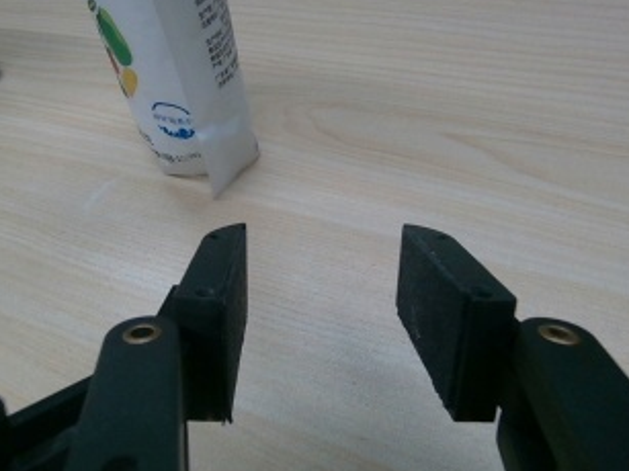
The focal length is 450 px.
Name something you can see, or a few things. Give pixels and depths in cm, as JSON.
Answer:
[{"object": "pouch", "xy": [175, 78], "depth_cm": 14.6}]

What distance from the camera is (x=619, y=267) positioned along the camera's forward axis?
16.8 centimetres

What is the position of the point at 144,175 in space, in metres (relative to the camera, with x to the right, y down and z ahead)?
(-0.080, -0.029, 0.205)

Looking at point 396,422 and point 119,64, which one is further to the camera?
point 119,64

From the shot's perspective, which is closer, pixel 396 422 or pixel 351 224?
pixel 396 422

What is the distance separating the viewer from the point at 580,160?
0.667ft

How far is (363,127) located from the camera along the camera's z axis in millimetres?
222

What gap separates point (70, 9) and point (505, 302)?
0.38m

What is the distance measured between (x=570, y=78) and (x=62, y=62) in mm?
302

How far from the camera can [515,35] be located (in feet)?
0.90

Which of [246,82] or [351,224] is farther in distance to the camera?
[246,82]

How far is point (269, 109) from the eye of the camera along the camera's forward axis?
234 millimetres

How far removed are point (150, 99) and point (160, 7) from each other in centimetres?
3.6

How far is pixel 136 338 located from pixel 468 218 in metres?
0.15

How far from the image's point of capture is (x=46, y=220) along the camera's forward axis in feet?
0.62

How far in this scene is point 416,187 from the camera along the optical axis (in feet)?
0.64

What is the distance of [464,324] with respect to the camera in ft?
0.24

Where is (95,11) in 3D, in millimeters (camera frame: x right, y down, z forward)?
(-74, -76, 145)
